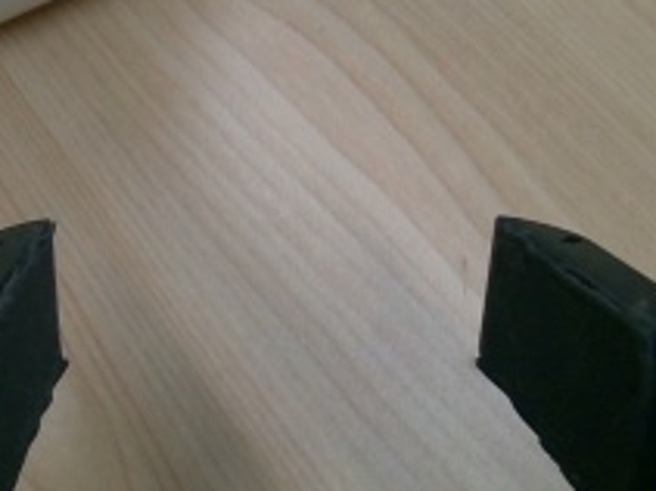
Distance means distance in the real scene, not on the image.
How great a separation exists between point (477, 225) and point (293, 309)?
2.21 inches

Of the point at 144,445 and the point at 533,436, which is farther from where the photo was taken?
the point at 533,436

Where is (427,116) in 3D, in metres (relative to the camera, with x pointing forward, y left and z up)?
(0.193, -0.027, 0.036)

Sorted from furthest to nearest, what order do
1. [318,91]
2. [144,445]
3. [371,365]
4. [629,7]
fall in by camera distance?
1. [629,7]
2. [318,91]
3. [371,365]
4. [144,445]

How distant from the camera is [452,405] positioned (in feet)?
0.550

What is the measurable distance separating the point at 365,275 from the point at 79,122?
0.265 ft

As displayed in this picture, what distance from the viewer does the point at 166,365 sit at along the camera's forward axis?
0.149 m

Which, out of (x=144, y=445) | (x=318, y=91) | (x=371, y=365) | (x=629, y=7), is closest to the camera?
(x=144, y=445)

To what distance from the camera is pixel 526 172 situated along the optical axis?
0.197 meters

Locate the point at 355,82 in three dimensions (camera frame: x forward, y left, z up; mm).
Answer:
(189, -7, 45)

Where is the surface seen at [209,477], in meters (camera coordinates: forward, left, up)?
(0.145, 0.026, -0.050)

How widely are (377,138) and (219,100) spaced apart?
0.144 feet

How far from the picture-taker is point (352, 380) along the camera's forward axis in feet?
0.531

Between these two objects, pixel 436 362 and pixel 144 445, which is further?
pixel 436 362

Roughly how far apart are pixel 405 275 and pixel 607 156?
0.247ft

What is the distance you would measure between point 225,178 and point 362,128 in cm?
4.1

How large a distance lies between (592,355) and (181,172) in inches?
4.29

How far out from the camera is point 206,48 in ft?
0.586

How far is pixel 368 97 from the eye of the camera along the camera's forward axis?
0.621 feet

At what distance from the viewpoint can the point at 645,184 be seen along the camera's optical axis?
20.7 centimetres

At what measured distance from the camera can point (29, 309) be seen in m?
0.081

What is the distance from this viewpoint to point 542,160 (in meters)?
0.200
